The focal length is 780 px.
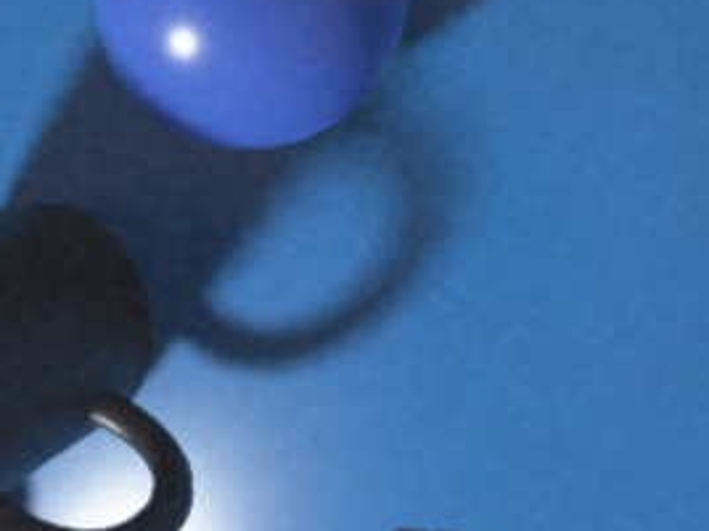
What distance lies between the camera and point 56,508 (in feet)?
0.749

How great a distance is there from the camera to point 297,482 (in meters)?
0.208

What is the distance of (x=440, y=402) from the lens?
195 millimetres

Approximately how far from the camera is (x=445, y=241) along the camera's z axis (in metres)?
0.189

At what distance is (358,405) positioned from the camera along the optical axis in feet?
0.657

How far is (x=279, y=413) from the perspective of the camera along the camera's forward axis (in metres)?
0.206

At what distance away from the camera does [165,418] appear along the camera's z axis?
214mm

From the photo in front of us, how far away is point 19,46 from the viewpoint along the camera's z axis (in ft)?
0.683

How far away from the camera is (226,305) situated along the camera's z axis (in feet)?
0.670
